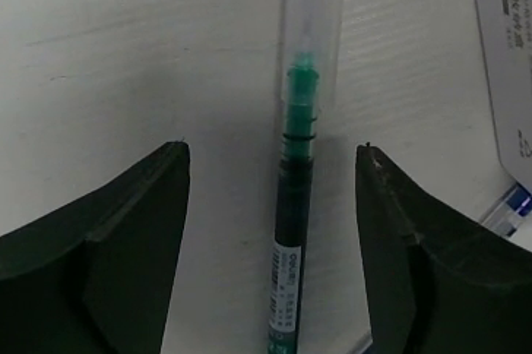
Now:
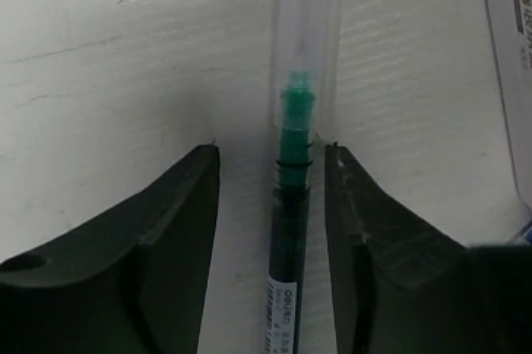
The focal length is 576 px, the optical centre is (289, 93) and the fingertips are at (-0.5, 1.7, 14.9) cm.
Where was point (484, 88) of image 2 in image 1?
[470, 65]
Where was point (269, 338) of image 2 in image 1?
[275, 300]
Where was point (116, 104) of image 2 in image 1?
[131, 83]
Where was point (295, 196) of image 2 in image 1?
[300, 167]
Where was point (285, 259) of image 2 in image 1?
[290, 226]
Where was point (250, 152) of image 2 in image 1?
[256, 127]
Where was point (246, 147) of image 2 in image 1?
[252, 122]
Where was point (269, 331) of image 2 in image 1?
[275, 293]
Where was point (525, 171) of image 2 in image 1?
[507, 140]
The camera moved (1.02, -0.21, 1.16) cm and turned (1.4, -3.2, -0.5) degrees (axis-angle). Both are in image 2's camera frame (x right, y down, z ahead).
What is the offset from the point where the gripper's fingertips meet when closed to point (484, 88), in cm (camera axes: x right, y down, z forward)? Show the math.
Match in image 1: (470, 65)
Lens distortion: small
Without the rotation = (470, 65) rotated by (-1.4, 3.2, 0.5) degrees = (506, 80)
Disparity in x = 506 - 484 = 22 px
Pixels from centre = 506 - 289 = 217 px
Depth = (focal length * move right - pixels from centre * move ahead) / disparity = (576 * 1.02 - 217 * 1.16) / 22 = (587.52 - 251.72) / 22 = 335.8 / 22 = 15.3 cm
Right of the camera = (x - centre x) * depth / focal length = (484 - 289) * 15.3 / 576 = 5.2 cm
Down from the camera = (y - centre y) * depth / focal length = (88 - 93) * 15.3 / 576 = -0.1 cm
From the fingertips = (right, down, depth) - fingertips = (5.2, -0.1, 15.3) - (-0.5, 1.7, 14.9) = (5.7, -1.8, 0.4) cm
If I closed now, would that point be between the fingertips? no
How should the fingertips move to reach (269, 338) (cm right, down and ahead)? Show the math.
Match in image 1: (275, 300)
Lens distortion: small
Without the rotation = (275, 300) rotated by (-1.4, 3.2, 0.5) degrees = (305, 316)
Disparity in x = 305 - 269 = 36 px
Pixels from centre = 305 - 289 = 16 px
Depth = (focal length * move right - pixels from centre * move ahead) / disparity = (576 * 1.02 - 16 * 1.16) / 36 = (587.52 - 18.56) / 36 = 568.96 / 36 = 15.8 cm
Right of the camera = (x - centre x) * depth / focal length = (269 - 289) * 15.8 / 576 = -0.5 cm
Down from the camera = (y - centre y) * depth / focal length = (338 - 93) * 15.8 / 576 = 6.7 cm
From the fingertips = (right, down, depth) - fingertips = (-0.5, 6.7, 15.8) - (-0.5, 1.7, 14.9) = (0.0, 5.0, 0.9) cm
If I closed now, would that point be between the fingertips? no
